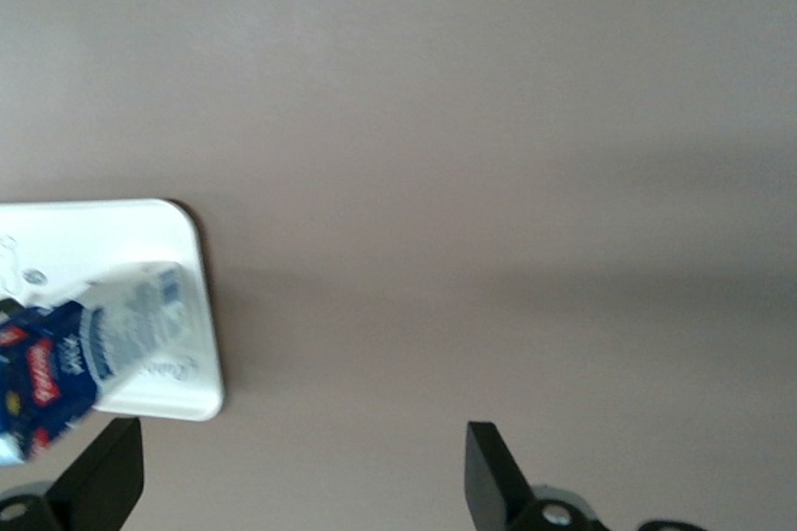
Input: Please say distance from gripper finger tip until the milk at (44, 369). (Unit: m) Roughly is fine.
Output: 0.28
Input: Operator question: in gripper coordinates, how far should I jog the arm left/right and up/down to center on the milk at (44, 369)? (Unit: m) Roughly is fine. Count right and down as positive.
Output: [-0.19, 0.06]
